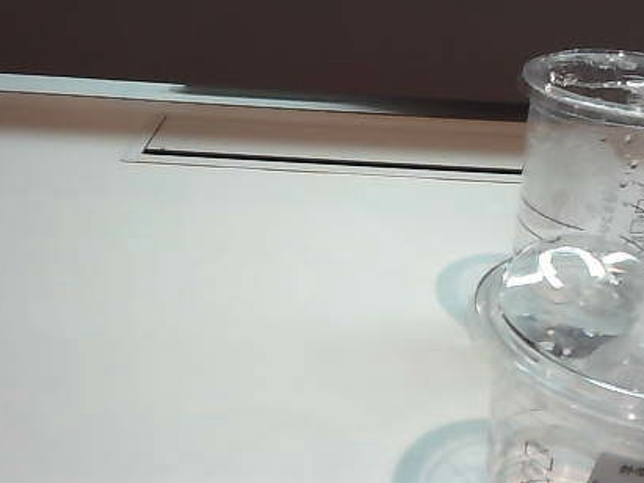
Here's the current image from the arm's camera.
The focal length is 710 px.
Assess if the point at (386, 68) is at a larger distance from the camera than the point at (32, 311). (Y/N)
Y
Straight-line distance, the point at (386, 68) to the point at (519, 433) in m?
About 0.526 m
depth of the point at (544, 441)
In m, please.
About 0.212 m
For this image, determine the depth of the point at (44, 353). In m, please.
About 0.374 m
what depth is the point at (296, 65) at
In m, please.
About 0.698 m
From where this photo was taken, how far away is the point at (383, 461) in m?
About 0.314 m
